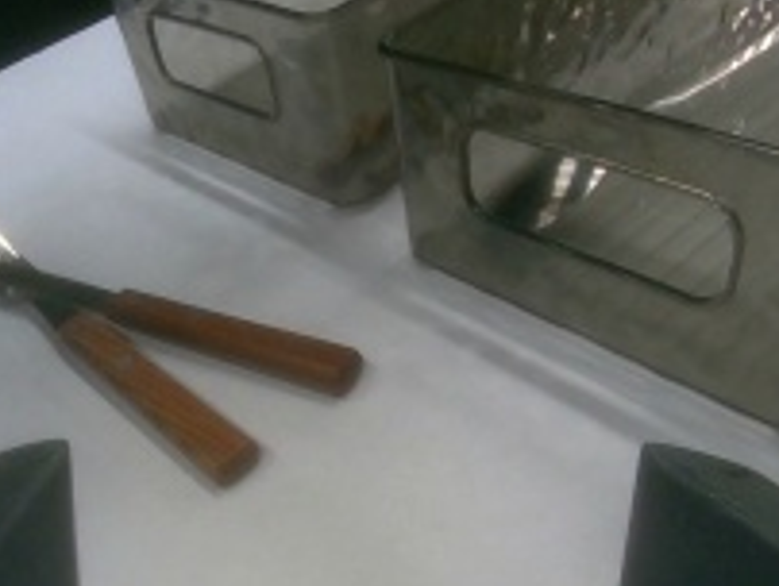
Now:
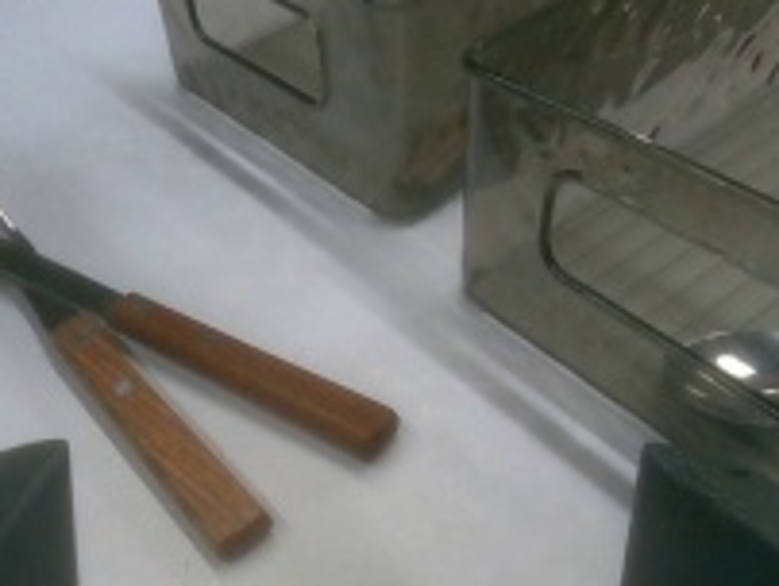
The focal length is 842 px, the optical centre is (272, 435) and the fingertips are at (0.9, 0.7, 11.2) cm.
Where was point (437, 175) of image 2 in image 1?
[382, 164]
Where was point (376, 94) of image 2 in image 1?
[317, 98]
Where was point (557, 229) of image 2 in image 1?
[476, 176]
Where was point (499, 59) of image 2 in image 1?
[408, 43]
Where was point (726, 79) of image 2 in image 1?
[628, 58]
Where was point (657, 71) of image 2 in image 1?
[559, 54]
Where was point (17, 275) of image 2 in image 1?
[24, 288]
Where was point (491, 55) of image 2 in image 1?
[402, 41]
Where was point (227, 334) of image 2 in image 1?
[211, 310]
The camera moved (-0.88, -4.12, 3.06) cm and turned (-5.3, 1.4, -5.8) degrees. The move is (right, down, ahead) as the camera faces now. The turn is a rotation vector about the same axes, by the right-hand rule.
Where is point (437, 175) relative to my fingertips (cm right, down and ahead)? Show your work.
Same point in image 1: (382, 164)
Lens distortion: small
With the camera's turn undone = (382, 164) rotated by (5.3, -1.4, 5.8) degrees = (396, 88)
Parallax in y = 88 - 175 = -87 px
Pixels from centre = 88 - 435 = -347 px
Depth = (focal length × move down - pixels from centre × move ahead) / parallax = (842 × (-4.12) - (-347) × 3.06) / (-87) = (-3469.04 - (-1061.82)) / (-87) = -2407.22 / (-87) = 27.7 cm
Right of the camera = (x - centre x) × depth / focal length = (437 - 272) × 27.7 / 842 = 5.4 cm
Down from the camera = (y - centre y) × depth / focal length = (175 - 435) × 27.7 / 842 = -8.6 cm
Offset = (right, down, depth) - fingertips = (5.4, -8.6, 27.7) - (0.9, 0.7, 11.2) = (4.5, -9.3, 16.5) cm
Between the fingers? no
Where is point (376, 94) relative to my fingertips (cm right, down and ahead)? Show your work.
Same point in image 1: (317, 98)
Lens distortion: small
With the camera's turn undone = (317, 98) rotated by (5.3, -1.4, 5.8) degrees = (337, 10)
Parallax in y = 10 - 94 = -84 px
Pixels from centre = 10 - 435 = -425 px
Depth = (focal length × move down - pixels from centre × move ahead) / parallax = (842 × (-4.12) - (-425) × 3.06) / (-84) = (-3469.04 - (-1300.5)) / (-84) = -2168.54 / (-84) = 25.8 cm
Right of the camera = (x - centre x) × depth / focal length = (376 - 272) × 25.8 / 842 = 3.2 cm
Down from the camera = (y - centre y) × depth / focal length = (94 - 435) × 25.8 / 842 = -10.4 cm
Offset = (right, down, depth) - fingertips = (3.2, -10.4, 25.8) - (0.9, 0.7, 11.2) = (2.3, -11.1, 14.6) cm
Between the fingers? no
